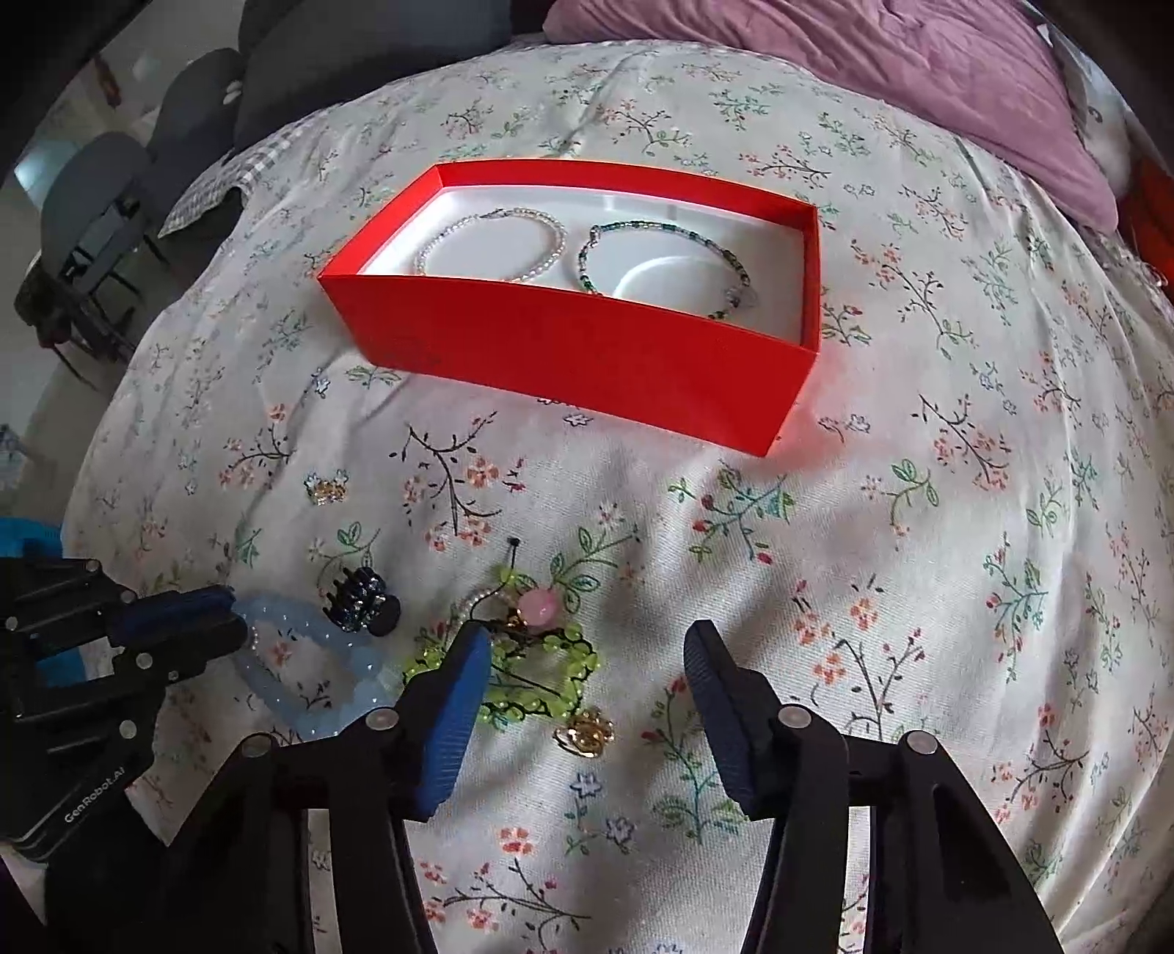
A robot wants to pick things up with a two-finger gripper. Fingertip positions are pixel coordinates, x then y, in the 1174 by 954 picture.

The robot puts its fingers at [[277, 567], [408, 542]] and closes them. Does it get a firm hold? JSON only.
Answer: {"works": false, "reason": "slips"}

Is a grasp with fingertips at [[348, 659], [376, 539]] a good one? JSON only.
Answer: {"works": true}

